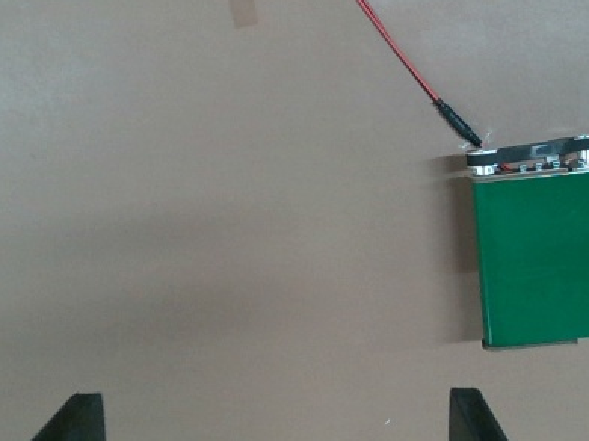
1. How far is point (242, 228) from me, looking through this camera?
58.4cm
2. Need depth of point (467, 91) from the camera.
54.2cm
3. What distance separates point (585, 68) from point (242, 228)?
36.2cm
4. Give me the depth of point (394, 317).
59.2cm
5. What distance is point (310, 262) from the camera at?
58.6cm
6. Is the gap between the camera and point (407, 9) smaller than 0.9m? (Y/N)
Y
